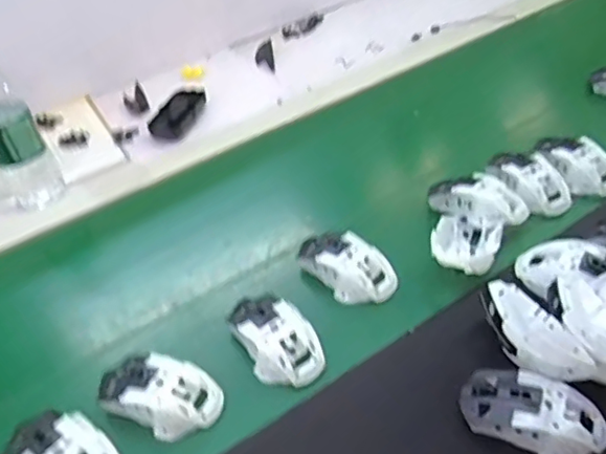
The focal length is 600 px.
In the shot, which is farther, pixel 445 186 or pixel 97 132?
pixel 97 132

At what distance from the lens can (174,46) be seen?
3.425ft

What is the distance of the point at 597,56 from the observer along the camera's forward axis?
1411mm

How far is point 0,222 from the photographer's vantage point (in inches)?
30.55

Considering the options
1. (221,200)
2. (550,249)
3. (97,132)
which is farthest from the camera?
(97,132)

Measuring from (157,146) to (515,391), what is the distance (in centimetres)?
58.8

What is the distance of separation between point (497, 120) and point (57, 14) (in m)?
1.310

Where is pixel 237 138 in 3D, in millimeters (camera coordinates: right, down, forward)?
(-92, -124, 873)

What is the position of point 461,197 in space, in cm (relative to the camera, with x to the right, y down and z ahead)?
(17.7, -3.2, 66.6)

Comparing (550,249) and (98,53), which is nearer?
(550,249)

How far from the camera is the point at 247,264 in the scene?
68.3cm

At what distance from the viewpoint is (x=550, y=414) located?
461mm

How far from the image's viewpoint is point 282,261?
68.1 centimetres

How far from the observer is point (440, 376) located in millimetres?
545

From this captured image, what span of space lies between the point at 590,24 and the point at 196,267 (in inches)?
43.98

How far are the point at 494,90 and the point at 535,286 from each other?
1299mm

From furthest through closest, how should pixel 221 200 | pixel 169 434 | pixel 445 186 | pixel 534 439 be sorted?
pixel 221 200 → pixel 445 186 → pixel 169 434 → pixel 534 439

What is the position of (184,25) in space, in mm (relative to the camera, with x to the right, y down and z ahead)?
(-195, -334, 1040)

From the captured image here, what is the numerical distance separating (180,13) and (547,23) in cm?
89.4

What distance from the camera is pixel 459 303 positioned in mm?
557

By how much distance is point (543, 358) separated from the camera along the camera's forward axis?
19.19 inches

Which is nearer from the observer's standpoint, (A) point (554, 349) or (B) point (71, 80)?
(A) point (554, 349)

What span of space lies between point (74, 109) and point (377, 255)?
0.581 metres
